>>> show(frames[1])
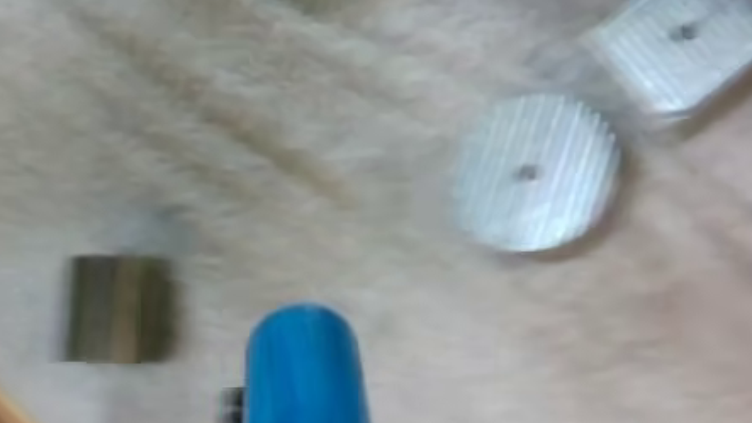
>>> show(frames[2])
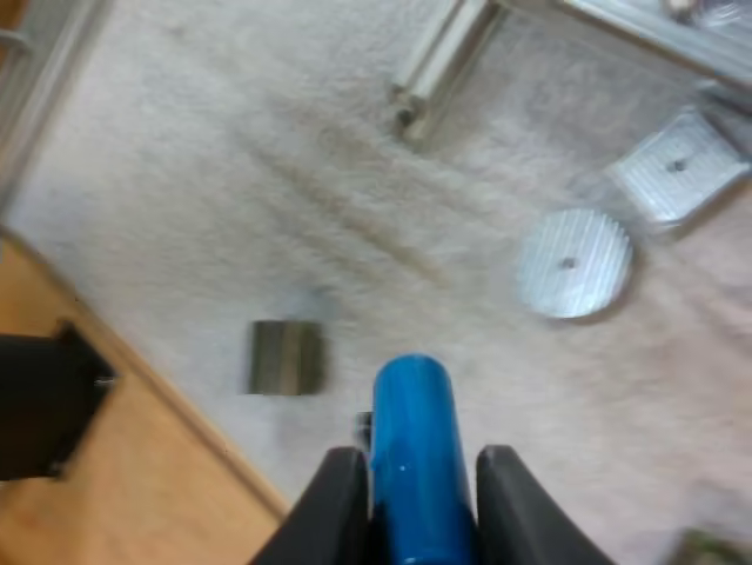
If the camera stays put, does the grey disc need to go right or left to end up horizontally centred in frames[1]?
left
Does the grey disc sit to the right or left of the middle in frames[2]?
right
